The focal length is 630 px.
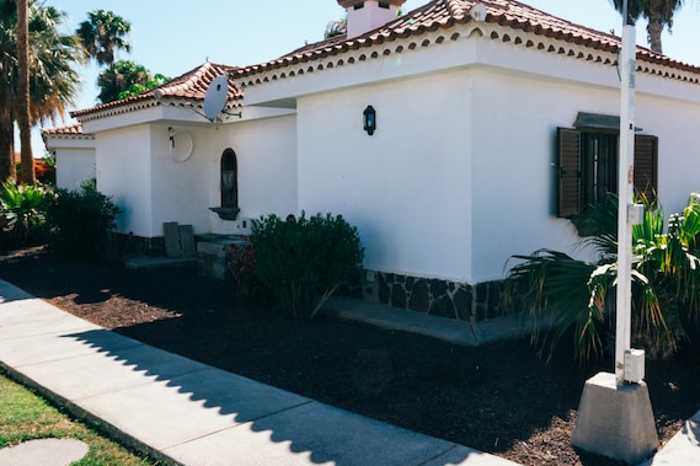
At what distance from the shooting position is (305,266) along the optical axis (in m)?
8.43

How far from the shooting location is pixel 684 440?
187 inches

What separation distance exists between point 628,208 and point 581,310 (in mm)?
1867

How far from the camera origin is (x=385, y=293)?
9095 mm

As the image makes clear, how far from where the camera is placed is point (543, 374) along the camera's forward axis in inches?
245

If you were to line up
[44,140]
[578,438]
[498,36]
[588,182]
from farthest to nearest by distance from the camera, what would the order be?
[44,140] → [588,182] → [498,36] → [578,438]

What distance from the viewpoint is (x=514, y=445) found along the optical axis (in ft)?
15.4

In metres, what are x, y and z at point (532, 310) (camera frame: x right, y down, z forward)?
(2.06, 0.87, 7.19)

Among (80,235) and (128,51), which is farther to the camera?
(128,51)

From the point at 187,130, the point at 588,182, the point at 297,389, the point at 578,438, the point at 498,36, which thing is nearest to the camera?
the point at 578,438

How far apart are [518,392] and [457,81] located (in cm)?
392

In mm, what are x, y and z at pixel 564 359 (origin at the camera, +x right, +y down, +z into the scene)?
(2233, 1317, 6650)

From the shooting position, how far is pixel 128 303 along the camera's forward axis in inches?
407

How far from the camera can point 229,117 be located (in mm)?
13101

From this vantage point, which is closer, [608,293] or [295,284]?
[608,293]

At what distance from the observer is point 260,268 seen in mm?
8916

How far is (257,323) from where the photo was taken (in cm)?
855

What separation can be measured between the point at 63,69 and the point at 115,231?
15967mm

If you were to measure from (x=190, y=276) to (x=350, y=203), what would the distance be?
4.68 meters

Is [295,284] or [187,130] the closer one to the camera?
[295,284]

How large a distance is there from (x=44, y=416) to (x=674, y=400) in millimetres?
5481

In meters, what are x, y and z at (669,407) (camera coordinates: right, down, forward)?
(2.72, 1.48, 5.43)

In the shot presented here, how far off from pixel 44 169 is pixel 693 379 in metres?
36.1
